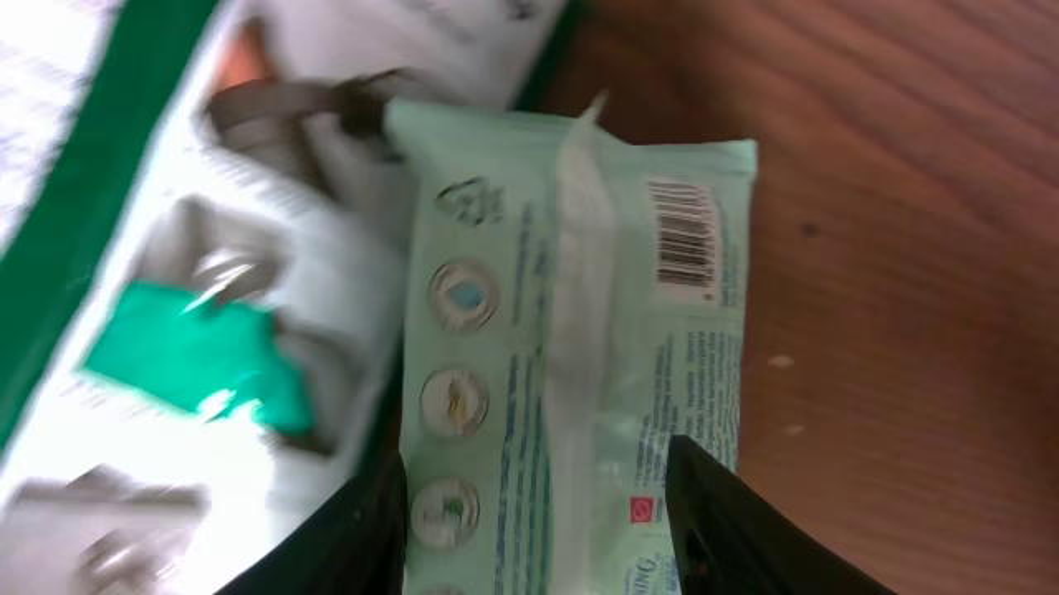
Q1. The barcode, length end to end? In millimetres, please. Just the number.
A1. 24

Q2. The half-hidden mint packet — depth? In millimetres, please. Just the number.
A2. 95

